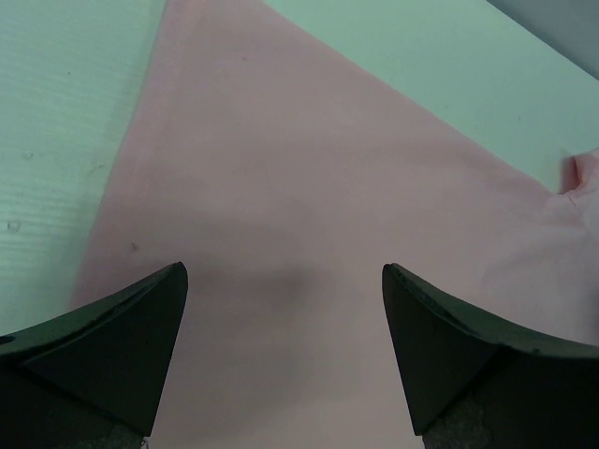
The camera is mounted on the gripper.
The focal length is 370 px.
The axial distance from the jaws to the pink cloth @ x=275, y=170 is 2.9 inches.
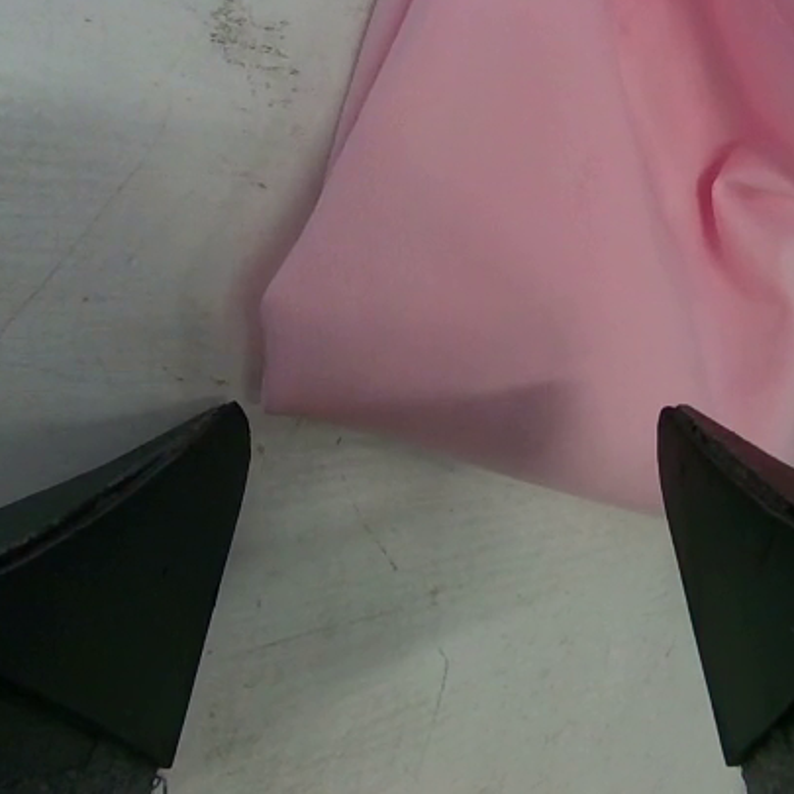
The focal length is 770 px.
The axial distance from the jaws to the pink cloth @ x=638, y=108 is 3.8 inches.
